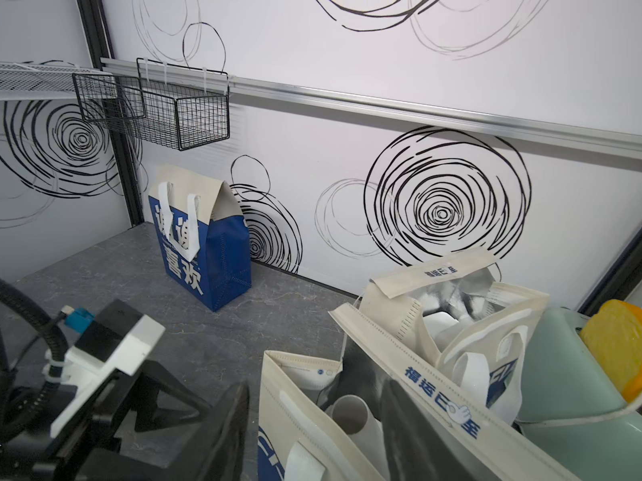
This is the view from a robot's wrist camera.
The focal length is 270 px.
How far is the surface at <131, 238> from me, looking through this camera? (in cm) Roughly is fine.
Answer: 77 cm
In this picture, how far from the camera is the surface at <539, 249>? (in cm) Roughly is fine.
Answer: 54 cm
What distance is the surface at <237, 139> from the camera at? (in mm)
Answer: 683 mm
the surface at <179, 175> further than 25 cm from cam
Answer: Yes
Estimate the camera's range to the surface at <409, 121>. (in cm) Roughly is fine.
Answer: 53 cm
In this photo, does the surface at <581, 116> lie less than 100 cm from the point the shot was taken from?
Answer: Yes
